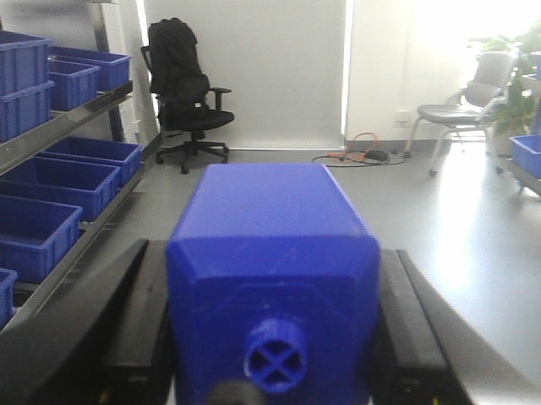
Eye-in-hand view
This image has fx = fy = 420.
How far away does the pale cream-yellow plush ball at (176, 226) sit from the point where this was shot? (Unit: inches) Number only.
no pale cream-yellow plush ball in this image

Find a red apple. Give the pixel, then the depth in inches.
red apple not found

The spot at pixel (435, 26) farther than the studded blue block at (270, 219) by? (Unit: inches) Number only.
125.2

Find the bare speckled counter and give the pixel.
not in frame

